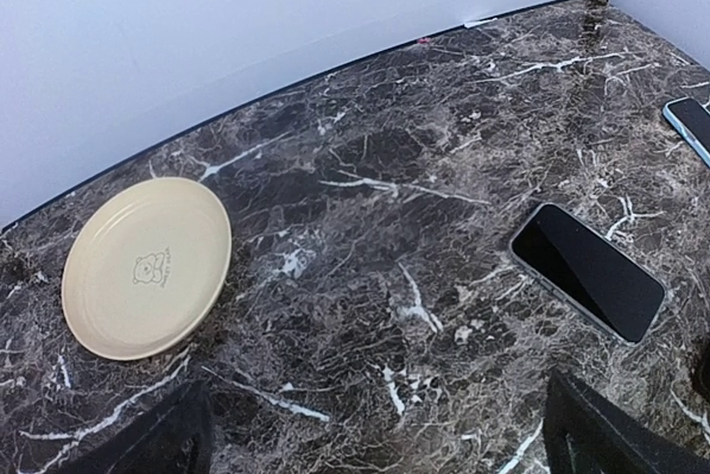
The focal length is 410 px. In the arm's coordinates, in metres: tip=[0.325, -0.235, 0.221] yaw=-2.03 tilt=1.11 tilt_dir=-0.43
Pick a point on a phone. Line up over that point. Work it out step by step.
Phone: pixel (571, 259)
Going straight down, the gripper lands at: (398, 451)
Error right in the picture ≈ 0.157 m
Error up in the picture ≈ 0.142 m
Picture right, in the arm's axes = (cos(yaw), sin(yaw)) = (cos(-2.03), sin(-2.03)) = (-0.443, -0.896)
Picture up, in the arm's axes = (-sin(yaw), cos(yaw)) = (0.896, -0.443)
Move = error right × picture right + error up × picture up = 0.157 × (-0.443, -0.896) + 0.142 × (0.896, -0.443) = (0.058, -0.204) m
Target = tip + move = (0.325, -0.235) + (0.058, -0.204) = (0.383, -0.439) m
Length of the move = √(0.058² + (-0.204)²) = 0.212 m
Lined up already (within 0.02 m)? 0.212 ≥ 0.02, so no
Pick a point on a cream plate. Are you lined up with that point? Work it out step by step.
Cream plate: pixel (149, 259)
Going straight down, the gripper lands at: (398, 451)
Error right in the picture ≈ -0.243 m
Error up in the picture ≈ 0.163 m
Picture right, in the arm's axes = (cos(yaw), sin(yaw)) = (cos(-2.03), sin(-2.03)) = (-0.443, -0.896)
Picture up, in the arm's axes = (-sin(yaw), cos(yaw)) = (0.896, -0.443)
Move = error right × picture right + error up × picture up = -0.243 × (-0.443, -0.896) + 0.163 × (0.896, -0.443) = (0.254, 0.146) m
Target = tip + move = (0.325, -0.235) + (0.254, 0.146) = (0.579, -0.089) m
Length of the move = √(0.254² + 0.146²) = 0.293 m
Lined up (within 0.02 m)? 0.293 ≥ 0.02, so no
